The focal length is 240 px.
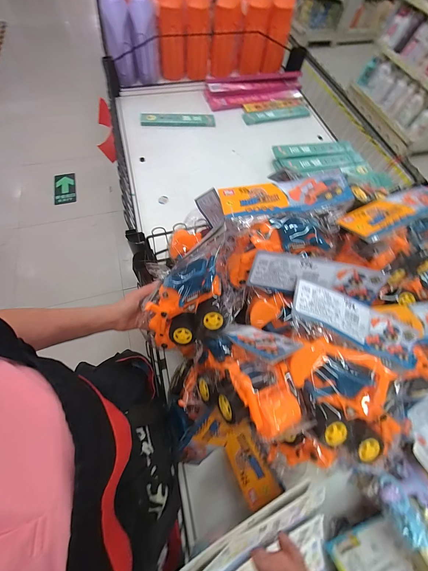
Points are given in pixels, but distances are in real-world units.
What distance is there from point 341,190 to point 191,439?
1.840ft

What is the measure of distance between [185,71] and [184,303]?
1.276 metres

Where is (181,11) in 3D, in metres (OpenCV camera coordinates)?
(-0.140, -1.167, 0.896)

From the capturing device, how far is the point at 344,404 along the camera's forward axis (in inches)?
15.41

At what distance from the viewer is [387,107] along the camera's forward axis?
1931mm

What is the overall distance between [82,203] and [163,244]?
49.34 inches

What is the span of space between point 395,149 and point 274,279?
2.754 ft

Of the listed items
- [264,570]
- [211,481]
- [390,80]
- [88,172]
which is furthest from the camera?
[390,80]

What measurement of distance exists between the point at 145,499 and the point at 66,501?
0.681ft

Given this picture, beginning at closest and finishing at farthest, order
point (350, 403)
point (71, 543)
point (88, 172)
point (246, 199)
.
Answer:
point (71, 543), point (350, 403), point (246, 199), point (88, 172)

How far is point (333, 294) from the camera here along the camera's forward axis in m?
0.425

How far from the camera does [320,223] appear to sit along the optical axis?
1.417ft

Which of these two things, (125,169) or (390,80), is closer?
(125,169)

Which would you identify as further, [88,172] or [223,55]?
[88,172]

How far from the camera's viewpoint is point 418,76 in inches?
67.03

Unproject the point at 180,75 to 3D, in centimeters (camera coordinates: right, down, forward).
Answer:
(-16.6, -105.4, 108.6)

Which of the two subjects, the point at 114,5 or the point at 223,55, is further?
the point at 223,55

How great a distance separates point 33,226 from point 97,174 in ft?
1.792

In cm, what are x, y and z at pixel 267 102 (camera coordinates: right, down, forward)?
(25.8, -89.7, 108.7)

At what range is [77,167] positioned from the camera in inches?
61.81

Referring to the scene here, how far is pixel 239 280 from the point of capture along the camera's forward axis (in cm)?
47.0

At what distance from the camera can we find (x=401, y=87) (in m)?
1.814

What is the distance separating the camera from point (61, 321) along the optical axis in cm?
41.8
